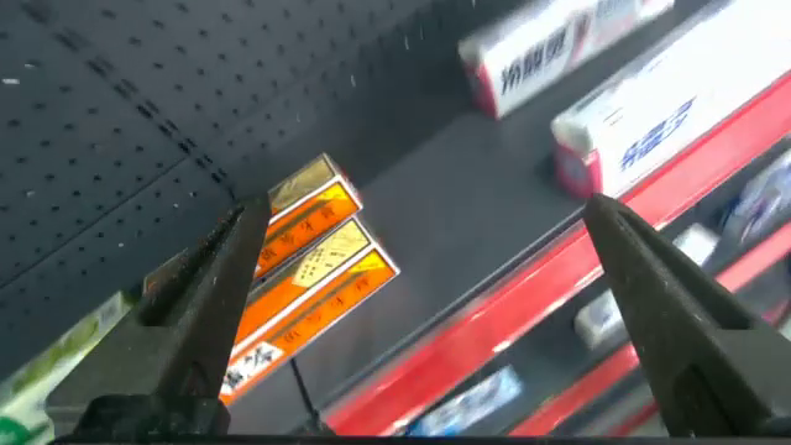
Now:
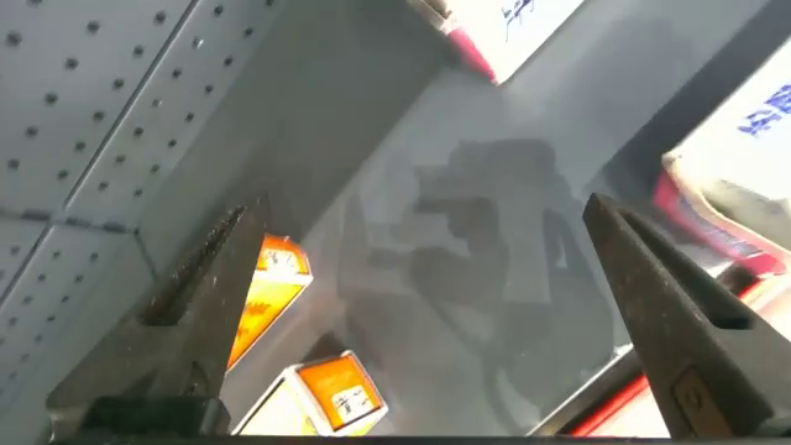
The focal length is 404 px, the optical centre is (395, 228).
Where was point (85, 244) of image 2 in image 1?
[195, 179]
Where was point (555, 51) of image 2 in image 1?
[530, 110]
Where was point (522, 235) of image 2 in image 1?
[501, 188]
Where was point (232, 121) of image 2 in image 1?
[325, 128]
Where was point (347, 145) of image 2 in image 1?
[402, 146]
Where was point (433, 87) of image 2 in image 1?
[460, 122]
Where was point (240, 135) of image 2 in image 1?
[328, 135]
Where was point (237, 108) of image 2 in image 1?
[330, 121]
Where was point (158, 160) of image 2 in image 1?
[268, 139]
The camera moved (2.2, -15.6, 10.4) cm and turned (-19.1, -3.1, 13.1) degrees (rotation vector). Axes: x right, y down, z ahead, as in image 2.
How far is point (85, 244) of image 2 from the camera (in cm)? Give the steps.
In image 1: (195, 179)
Lens distortion: small
Corrected for the turn = (195, 179) rotated by (19.1, 3.1, -13.1) degrees = (185, 85)
Disparity in y = 85 − 244 = -159 px
Pixels from centre = 85 − 228 = -143 px
Depth = (focal length × move down − pixels from centre × move ahead) / disparity = (404 × (-15.6) − (-143) × 10.4) / (-159) = (-6302.4 − (-1487.2)) / (-159) = -4815.2 / (-159) = 30.3 cm
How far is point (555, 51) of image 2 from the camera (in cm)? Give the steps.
In image 1: (530, 110)
Lens distortion: small
Corrected for the turn = (530, 110) rotated by (19.1, 3.1, -13.1) degrees = (529, -102)
Disparity in y = -102 − 51 = -153 px
Pixels from centre = -102 − 228 = -330 px
Depth = (focal length × move down − pixels from centre × move ahead) / disparity = (404 × (-15.6) − (-330) × 10.4) / (-153) = (-6302.4 − (-3432)) / (-153) = -2870.4 / (-153) = 18.8 cm
